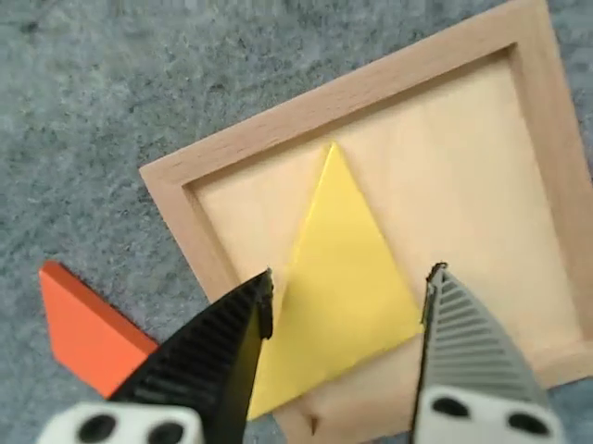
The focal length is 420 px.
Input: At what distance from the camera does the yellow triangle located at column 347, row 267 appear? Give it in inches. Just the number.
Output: 5.2
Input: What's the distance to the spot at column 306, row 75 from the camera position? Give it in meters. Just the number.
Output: 0.125
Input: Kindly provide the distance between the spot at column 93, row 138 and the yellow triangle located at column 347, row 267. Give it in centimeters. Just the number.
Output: 9.0
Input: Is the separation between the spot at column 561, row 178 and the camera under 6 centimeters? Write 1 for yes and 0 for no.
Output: 0
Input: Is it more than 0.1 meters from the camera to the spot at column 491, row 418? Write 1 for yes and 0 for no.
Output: 0
